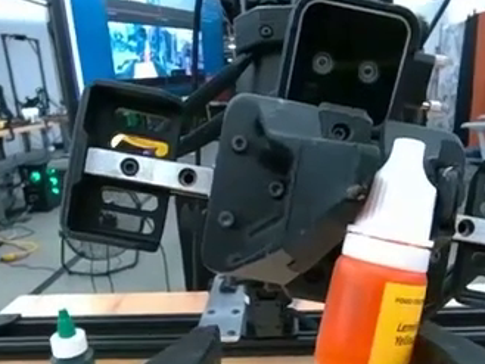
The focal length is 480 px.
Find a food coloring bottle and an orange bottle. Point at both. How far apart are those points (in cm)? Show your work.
Food coloring bottle: at (72, 354), depth ≈ 37.9 cm
Orange bottle: at (370, 322), depth ≈ 8.6 cm
Gap across the image ≈ 18.6 cm
Depth gap = 37.9 - 8.6 = 29.3 cm
Straight-line distance = √(gap across the image² + depth gap²) = √(18.6² + 29.3²) = 34.7 cm
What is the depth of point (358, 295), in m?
0.087
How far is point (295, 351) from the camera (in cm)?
51.5
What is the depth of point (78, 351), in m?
0.381
